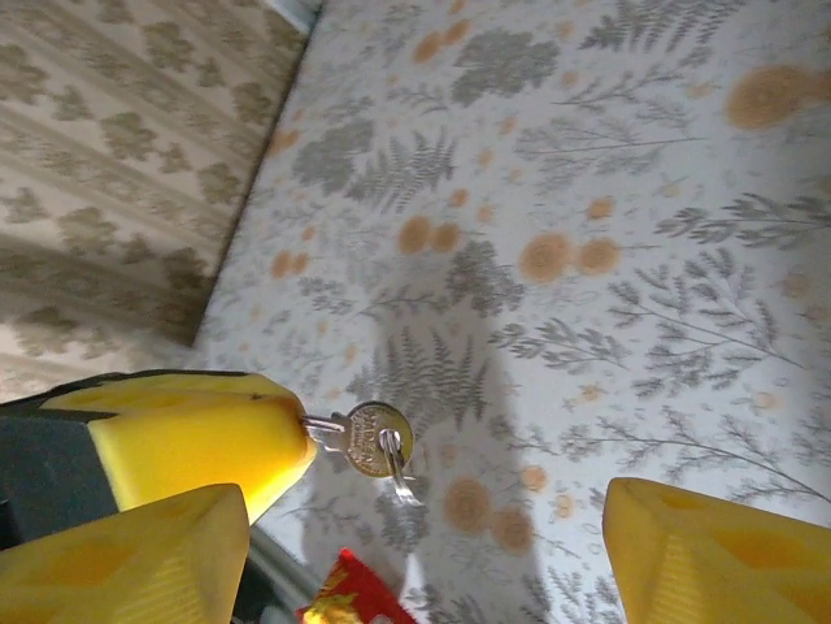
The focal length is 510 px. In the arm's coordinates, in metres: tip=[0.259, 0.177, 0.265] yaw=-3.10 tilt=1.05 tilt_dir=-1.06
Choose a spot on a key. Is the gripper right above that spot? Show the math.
Key: at (378, 430)
Spot straight below the gripper: (714, 531)
Error right in the picture ≈ -0.013 m
Error up in the picture ≈ 0.016 m
Picture right, in the arm's axes = (cos(yaw), sin(yaw)) = (cos(-3.10), sin(-3.10)) = (-0.999, -0.042)
Picture up, in the arm's axes = (-sin(yaw), cos(yaw)) = (0.042, -0.999)
Move = error right × picture right + error up × picture up = -0.013 × (-0.999, -0.042) + 0.016 × (0.042, -0.999) = (0.014, -0.015) m
Goal = tip + move = (0.259, 0.177) + (0.014, -0.015) = (0.273, 0.162) m
Length of the move = √(0.014² + (-0.015)²) = 0.021 m
Lined up (within 0.02 m)? 0.021 ≥ 0.02, so no
